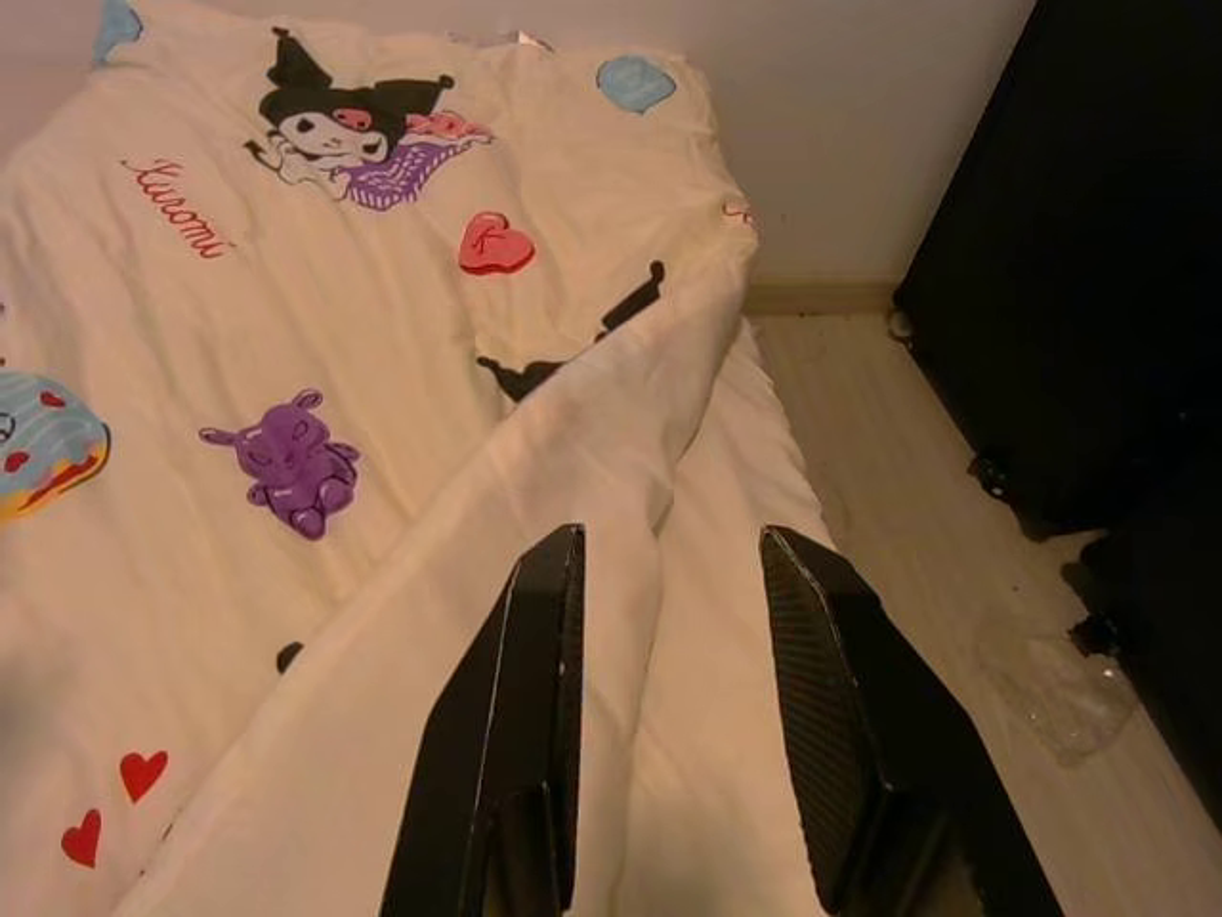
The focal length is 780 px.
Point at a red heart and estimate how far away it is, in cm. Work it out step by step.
Pixel: (493, 249)
Opposite edges: (463, 243), (531, 243)
Apparent size = 531 − 463 = 68 px
Real size ≈ 5.9 cm
Distance from the camera = focal length × real size / apparent size = 780 × 5.9 / 68 = 67.7 cm
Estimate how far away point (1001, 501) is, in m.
1.086
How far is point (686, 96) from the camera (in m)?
0.850
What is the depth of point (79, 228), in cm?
60.1
